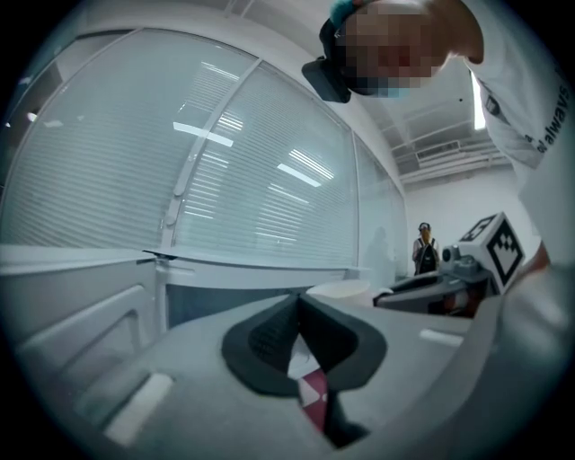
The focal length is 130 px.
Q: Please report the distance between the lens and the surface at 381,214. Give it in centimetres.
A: 156
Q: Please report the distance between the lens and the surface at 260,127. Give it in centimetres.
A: 68
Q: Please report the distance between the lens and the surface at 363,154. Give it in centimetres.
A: 146
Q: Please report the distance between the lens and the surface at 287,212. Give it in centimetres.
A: 73
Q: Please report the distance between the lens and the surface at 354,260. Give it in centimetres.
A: 107
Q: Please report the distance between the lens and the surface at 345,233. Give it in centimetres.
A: 102
